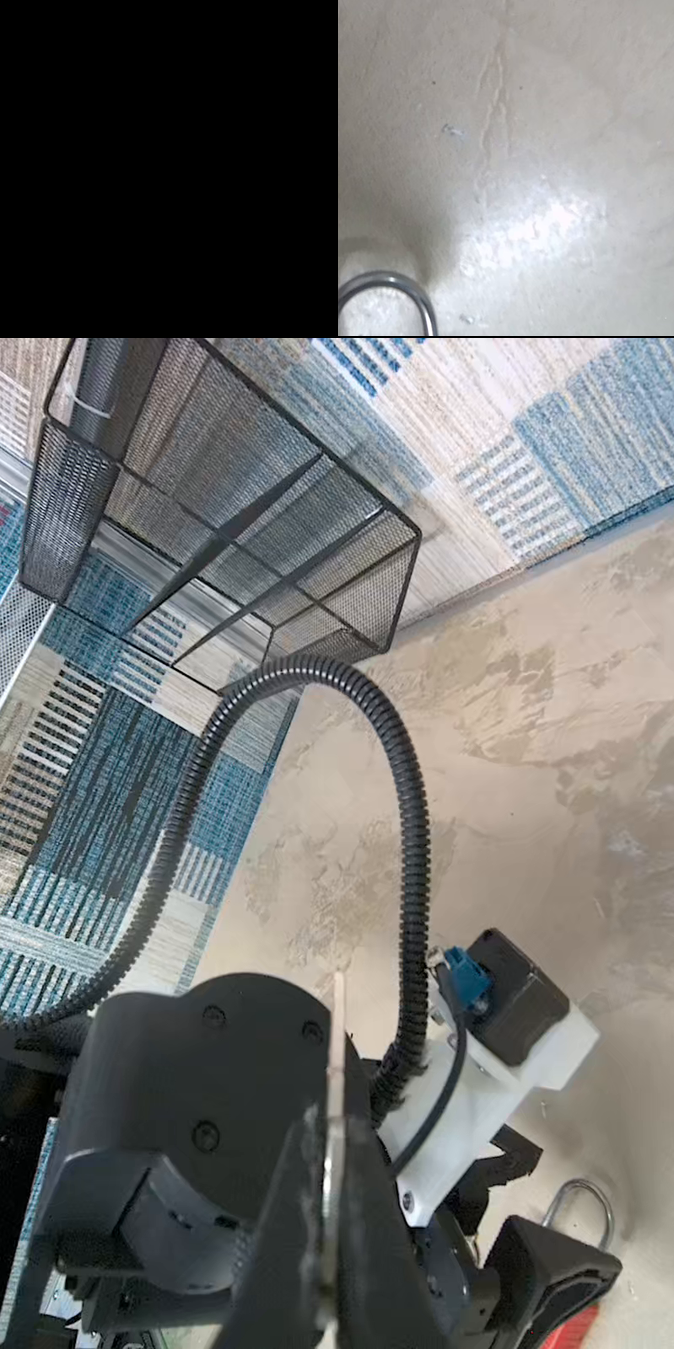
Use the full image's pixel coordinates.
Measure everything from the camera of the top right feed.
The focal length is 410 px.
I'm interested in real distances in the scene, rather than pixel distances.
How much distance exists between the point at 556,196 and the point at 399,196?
0.045 meters

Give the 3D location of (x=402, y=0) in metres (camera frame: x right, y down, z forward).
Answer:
(-0.026, -0.039, 0.097)

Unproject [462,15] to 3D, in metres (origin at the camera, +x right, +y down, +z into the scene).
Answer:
(-0.011, -0.036, 0.103)

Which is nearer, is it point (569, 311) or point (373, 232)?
point (373, 232)

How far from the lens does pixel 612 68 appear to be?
0.398 ft

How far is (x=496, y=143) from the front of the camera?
0.116 m

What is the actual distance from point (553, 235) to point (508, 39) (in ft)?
0.178

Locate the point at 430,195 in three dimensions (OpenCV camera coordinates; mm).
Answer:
(-21, 7, 113)

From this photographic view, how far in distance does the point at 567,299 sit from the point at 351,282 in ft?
0.213

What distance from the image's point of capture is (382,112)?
0.103 metres

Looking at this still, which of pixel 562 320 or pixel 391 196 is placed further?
pixel 562 320

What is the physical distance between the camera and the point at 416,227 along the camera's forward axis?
0.115 m

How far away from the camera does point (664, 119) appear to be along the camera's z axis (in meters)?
0.131

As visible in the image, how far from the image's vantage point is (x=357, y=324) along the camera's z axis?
116 mm

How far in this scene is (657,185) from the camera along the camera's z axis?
136mm

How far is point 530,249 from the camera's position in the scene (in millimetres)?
128

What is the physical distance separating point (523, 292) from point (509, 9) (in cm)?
7.6

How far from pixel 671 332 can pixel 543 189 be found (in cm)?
6.4

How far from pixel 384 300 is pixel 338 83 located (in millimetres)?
60

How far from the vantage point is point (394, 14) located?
97mm
